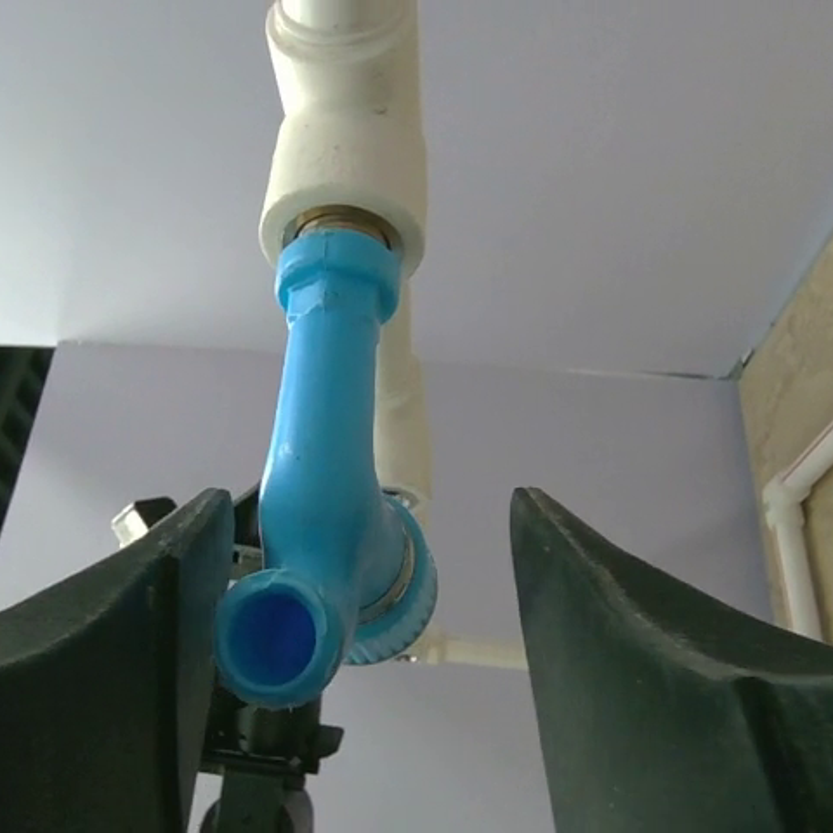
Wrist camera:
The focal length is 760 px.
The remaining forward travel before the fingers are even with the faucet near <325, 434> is 6 millimetres.
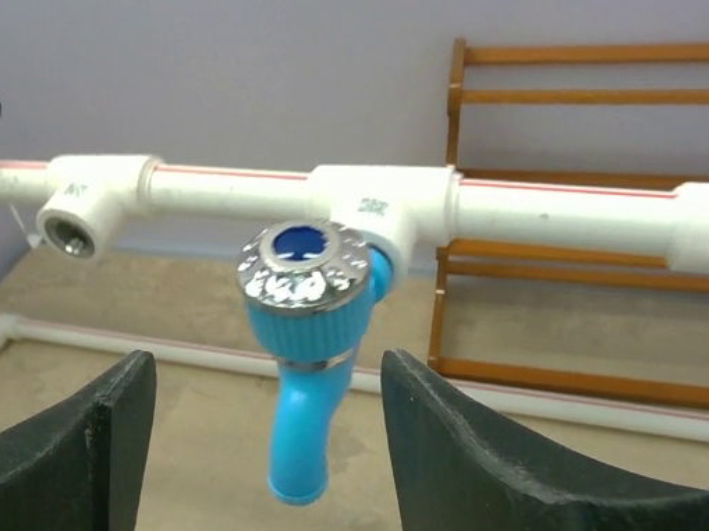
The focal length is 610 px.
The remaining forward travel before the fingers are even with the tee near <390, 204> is 101 millimetres.
